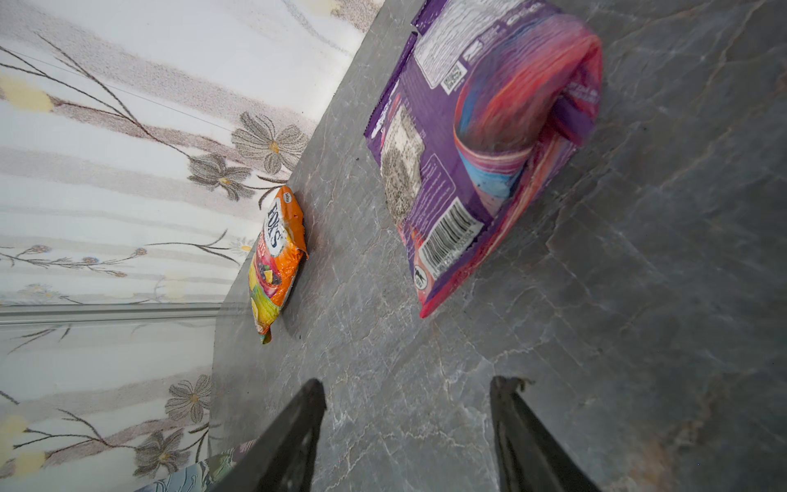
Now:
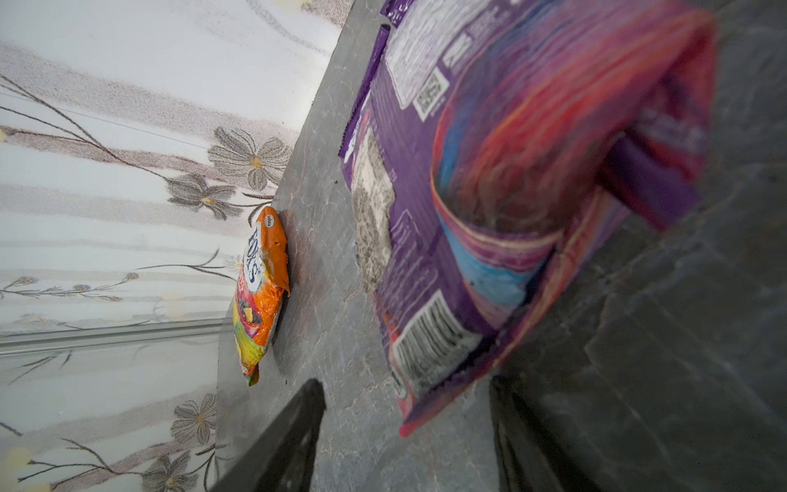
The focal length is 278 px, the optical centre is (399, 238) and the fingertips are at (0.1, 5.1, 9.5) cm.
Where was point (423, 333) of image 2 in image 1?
[444, 229]
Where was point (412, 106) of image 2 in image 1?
[440, 86]
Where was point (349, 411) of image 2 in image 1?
[366, 340]
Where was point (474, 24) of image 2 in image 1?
[484, 35]
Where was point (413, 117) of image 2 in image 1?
[441, 93]
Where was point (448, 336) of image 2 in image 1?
[461, 224]
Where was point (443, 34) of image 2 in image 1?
[463, 40]
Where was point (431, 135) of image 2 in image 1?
[454, 102]
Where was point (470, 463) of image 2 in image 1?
[468, 342]
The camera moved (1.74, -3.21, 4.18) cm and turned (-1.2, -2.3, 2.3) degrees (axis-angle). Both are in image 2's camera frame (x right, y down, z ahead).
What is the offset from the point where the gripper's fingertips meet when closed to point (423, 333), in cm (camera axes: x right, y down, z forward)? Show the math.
In image 1: (444, 229)
Lens distortion: small
With the camera's turn undone = (444, 229) rotated by (1.2, 2.3, -2.3) degrees = (455, 221)
Disparity in y = 221 - 333 = -112 px
Pixels from centre = 221 - 238 = -17 px
Depth = (focal length * move down - pixels from centre * move ahead) / disparity = (278 * (-3.21) - (-17) * 4.18) / (-112) = (-892.38 - (-71.06)) / (-112) = -821.32 / (-112) = 7.3 cm
Right of the camera ≈ 0.6 cm
Down from the camera ≈ 2.3 cm
From the fingertips = (right, down, depth) - fingertips = (0.6, 2.3, 7.3) - (0.1, 5.1, 9.5) = (0.5, -2.8, -2.2) cm
Would closing now pinch that exact spot? no
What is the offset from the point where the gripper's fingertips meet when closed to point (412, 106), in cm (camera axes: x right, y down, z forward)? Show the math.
In image 1: (440, 86)
Lens distortion: small
With the camera's turn undone = (440, 86) rotated by (1.2, 2.3, -2.3) degrees = (446, 76)
Disparity in x = 446 - 412 = 34 px
Pixels from centre = 446 - 399 = 47 px
Depth = (focal length * move right - pixels from centre * move ahead) / disparity = (278 * 1.74 - 47 * 4.18) / 34 = (483.72 - 196.46) / 34 = 287.26 / 34 = 8.4 cm
Right of the camera ≈ 0.4 cm
Down from the camera ≈ -3.8 cm
From the fingertips = (right, down, depth) - fingertips = (0.4, -3.8, 8.4) - (0.1, 5.1, 9.5) = (0.3, -8.9, -1.1) cm
Would closing now pinch that exact spot? no
